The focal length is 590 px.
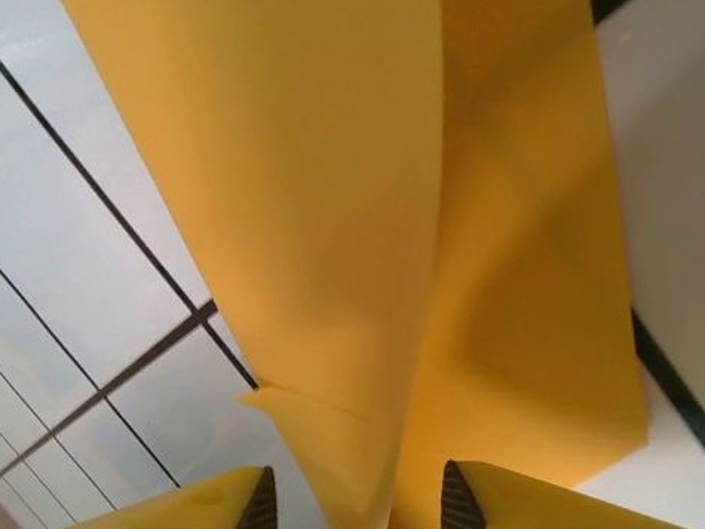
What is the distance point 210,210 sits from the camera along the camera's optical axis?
0.127m

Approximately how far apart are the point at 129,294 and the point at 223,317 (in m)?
0.042

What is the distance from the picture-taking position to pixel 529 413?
0.348ft

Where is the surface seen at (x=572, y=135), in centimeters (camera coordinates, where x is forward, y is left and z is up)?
(7.8, -2.9, 1.7)

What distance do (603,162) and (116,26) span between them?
0.312ft

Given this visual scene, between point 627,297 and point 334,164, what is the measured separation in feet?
0.167

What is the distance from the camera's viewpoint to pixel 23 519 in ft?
1.621

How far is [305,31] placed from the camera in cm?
9.1

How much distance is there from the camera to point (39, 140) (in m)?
0.157

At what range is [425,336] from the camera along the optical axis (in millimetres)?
110

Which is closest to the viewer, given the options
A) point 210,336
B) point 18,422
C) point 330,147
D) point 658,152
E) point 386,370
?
point 658,152

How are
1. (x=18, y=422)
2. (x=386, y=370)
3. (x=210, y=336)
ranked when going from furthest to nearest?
1. (x=18, y=422)
2. (x=210, y=336)
3. (x=386, y=370)

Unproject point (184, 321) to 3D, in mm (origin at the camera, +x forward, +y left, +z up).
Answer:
(162, 47, -16)

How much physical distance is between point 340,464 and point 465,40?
4.28 inches

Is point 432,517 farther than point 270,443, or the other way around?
point 270,443

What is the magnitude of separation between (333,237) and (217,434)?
0.106 m

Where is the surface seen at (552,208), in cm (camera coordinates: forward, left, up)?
(8.5, -2.9, 0.8)

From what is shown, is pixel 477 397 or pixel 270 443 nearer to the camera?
pixel 477 397

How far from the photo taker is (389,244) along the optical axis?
0.340 feet

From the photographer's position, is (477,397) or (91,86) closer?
(477,397)

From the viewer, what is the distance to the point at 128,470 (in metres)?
0.259

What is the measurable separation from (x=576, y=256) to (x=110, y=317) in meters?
0.152

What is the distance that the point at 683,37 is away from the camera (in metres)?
0.067
